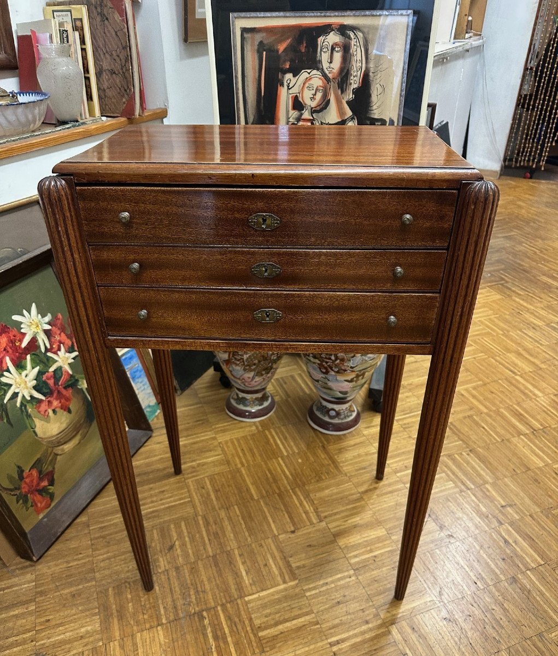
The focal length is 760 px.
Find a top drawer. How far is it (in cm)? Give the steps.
Location: (284, 204)
Endpoints: (82, 212), (452, 217)
Span in the image = √((452 - 82)² + (217 - 212)²) = 370 px
True span ≈ 44.0 cm
Depth = focal length · true span / span in the image = 760 · 44.0 / 370 = 90.4 cm
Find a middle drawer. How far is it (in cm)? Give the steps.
Location: (271, 266)
Endpoints: (92, 261), (441, 271)
Span in the image = √((441 - 92)² + (271 - 261)²) = 349 px
True span ≈ 43.0 cm
Depth = focal length · true span / span in the image = 760 · 43.0 / 349 = 93.6 cm
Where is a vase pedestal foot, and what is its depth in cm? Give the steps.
Location: (333, 416)
Endpoints: (306, 414), (360, 419)
Span in the image = √((360 - 306)² + (419 - 414)²) = 54 px
True span ≈ 11.2 cm
Depth = focal length · true span / span in the image = 760 · 11.2 / 54 = 157.6 cm
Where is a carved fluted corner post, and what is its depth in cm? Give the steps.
Location: (448, 355)
Endpoints: (399, 597), (484, 181)
Span in the image = √((484 - 399)² + (597 - 181)²) = 425 px
True span ≈ 53.2 cm
Depth = focal length · true span / span in the image = 760 · 53.2 / 425 = 95.1 cm
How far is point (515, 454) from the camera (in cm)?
152.6
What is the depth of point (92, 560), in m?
1.29
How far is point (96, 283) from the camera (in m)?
0.96
